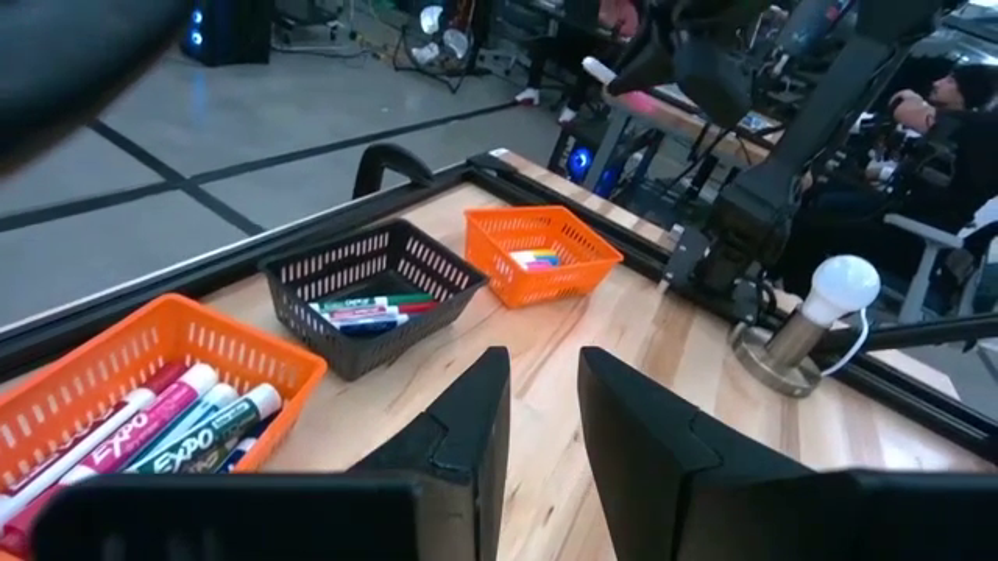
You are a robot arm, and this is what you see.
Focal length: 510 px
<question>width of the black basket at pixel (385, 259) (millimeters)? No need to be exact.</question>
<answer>~160 millimeters.</answer>
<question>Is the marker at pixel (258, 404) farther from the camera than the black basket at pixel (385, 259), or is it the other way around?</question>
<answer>The black basket.</answer>
